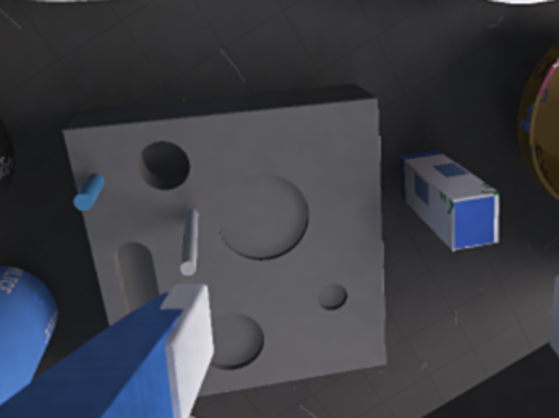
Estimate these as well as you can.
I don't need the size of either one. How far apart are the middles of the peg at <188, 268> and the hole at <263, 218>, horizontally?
1.3 inches
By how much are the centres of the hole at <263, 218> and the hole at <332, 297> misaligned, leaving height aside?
2.2 inches
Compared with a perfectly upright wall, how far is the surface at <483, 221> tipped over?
90°
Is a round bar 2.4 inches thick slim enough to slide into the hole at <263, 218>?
Nope
